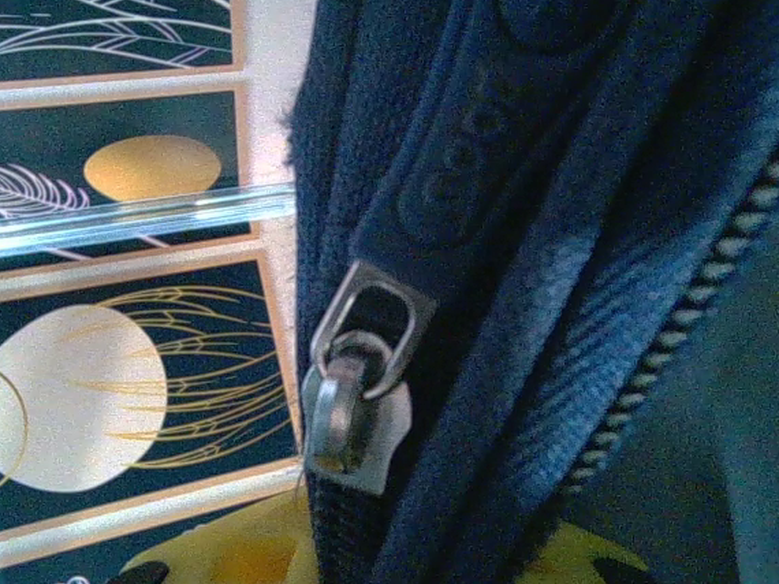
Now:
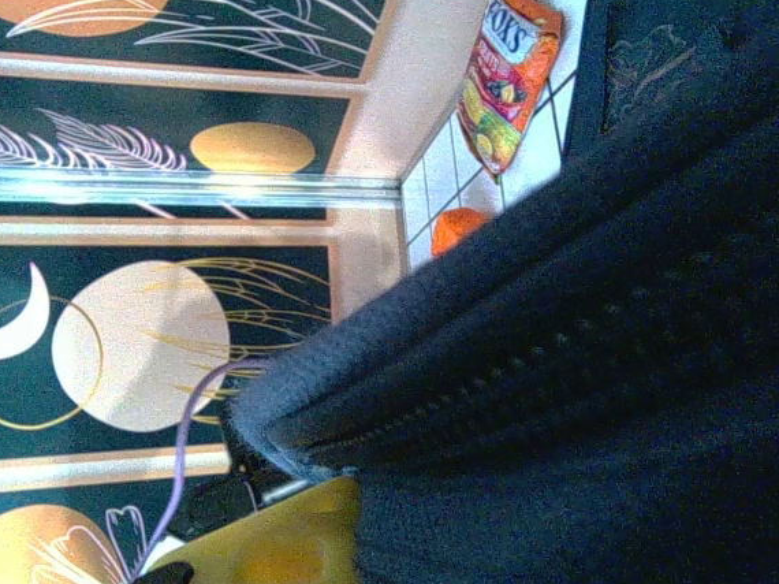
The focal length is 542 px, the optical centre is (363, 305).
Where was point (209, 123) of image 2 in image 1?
[95, 146]
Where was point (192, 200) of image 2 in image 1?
[104, 237]
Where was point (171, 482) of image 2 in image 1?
[117, 542]
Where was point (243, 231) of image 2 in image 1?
[164, 260]
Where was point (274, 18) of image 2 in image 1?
[115, 4]
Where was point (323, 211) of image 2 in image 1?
[246, 225]
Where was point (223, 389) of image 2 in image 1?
[165, 428]
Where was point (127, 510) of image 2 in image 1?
[74, 583]
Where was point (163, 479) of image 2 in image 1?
[107, 540]
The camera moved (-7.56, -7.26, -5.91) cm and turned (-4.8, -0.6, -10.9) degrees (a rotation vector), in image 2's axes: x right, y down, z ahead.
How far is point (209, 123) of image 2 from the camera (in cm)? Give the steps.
Match in image 1: (95, 146)
Lens distortion: small
With the camera's turn undone = (95, 146) rotated by (4.8, 0.6, 10.9) degrees = (134, 47)
Parallax in y = 47 - 123 = -76 px
Pixels from centre = 47 - 305 = -258 px
Depth = (focal length · move down - pixels from centre · move ahead) / parallax = (542 · (-7.26) - (-258) · (-5.91)) / (-76) = (-3934.92 - 1524.78) / (-76) = -5459.7 / (-76) = 71.8 cm
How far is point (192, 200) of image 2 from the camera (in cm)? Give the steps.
Match in image 1: (104, 237)
Lens distortion: small
With the camera's turn undone = (104, 237) rotated by (4.8, 0.6, 10.9) degrees = (128, 143)
Parallax in x = 128 - 192 = -64 px
Pixels from centre = 128 - 363 = -235 px
Depth = (focal length · move right - pixels from centre · move ahead) / parallax = (542 · (-7.56) - (-235) · (-5.91)) / (-64) = (-4097.52 - 1388.85) / (-64) = -5486.37 / (-64) = 85.7 cm
